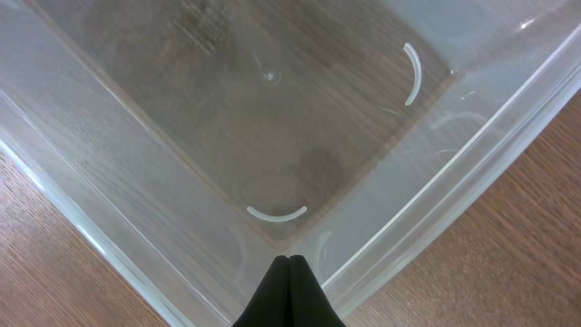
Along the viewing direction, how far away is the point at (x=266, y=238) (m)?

0.196 metres

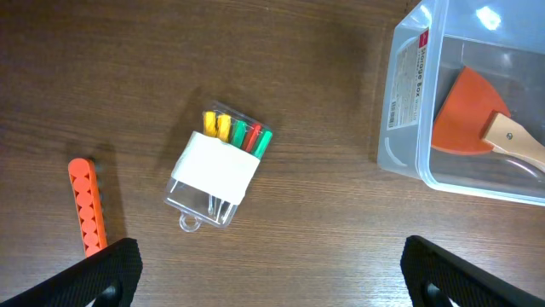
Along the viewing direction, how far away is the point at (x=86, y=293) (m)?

0.069 metres

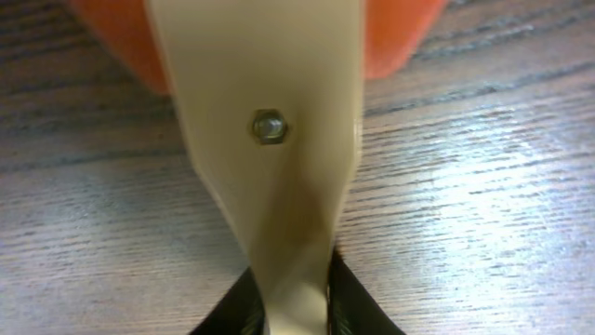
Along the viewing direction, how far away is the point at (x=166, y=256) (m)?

0.099 metres

